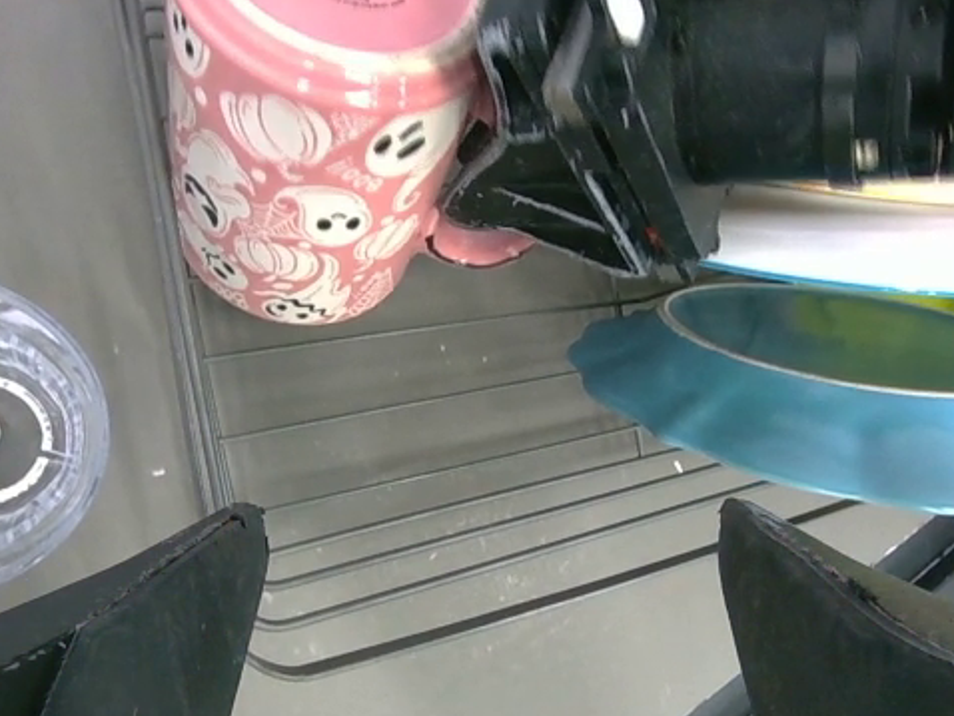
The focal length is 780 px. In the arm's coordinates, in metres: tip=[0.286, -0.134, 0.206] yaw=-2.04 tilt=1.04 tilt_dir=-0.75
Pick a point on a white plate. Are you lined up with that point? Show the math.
White plate: pixel (781, 234)
Where the gripper would land if lowered straight down: (297, 510)
Offset right in the picture ~ 0.126 m
Offset up in the picture ~ 0.090 m
Picture right, in the arm's axes = (cos(yaw), sin(yaw)) = (cos(-2.04), sin(-2.04)) = (-0.452, -0.892)
Picture up, in the arm's axes = (-sin(yaw), cos(yaw)) = (0.892, -0.452)
Move = offset right * picture right + offset up * picture up = 0.126 * (-0.452, -0.892) + 0.090 * (0.892, -0.452) = (0.023, -0.153) m
New position = tip + move = (0.286, -0.134) + (0.023, -0.153) = (0.309, -0.287) m
Length of the move = sqrt(0.023**2 + (-0.153)**2) = 0.155 m
Lined up (within 0.02 m)? 0.155 >= 0.02, so no
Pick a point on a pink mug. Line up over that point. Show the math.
Pink mug: pixel (324, 74)
Where the gripper would land if lowered straight down: (297, 510)
Offset right in the picture ~ -0.026 m (as if seen from straight overhead; perspective puts the point's pixel right of the landing spot)
Offset up in the picture ~ 0.105 m
Picture right, in the arm's axes = (cos(yaw), sin(yaw)) = (cos(-2.04), sin(-2.04)) = (-0.452, -0.892)
Picture up, in the arm's axes = (-sin(yaw), cos(yaw)) = (0.892, -0.452)
Move = offset right * picture right + offset up * picture up = -0.026 * (-0.452, -0.892) + 0.105 * (0.892, -0.452) = (0.105, -0.024) m
New position = tip + move = (0.286, -0.134) + (0.105, -0.024) = (0.391, -0.158) m
Length of the move = sqrt(0.105**2 + (-0.024)**2) = 0.108 m
Lined up already (within 0.02 m)? 0.108 >= 0.02, so no
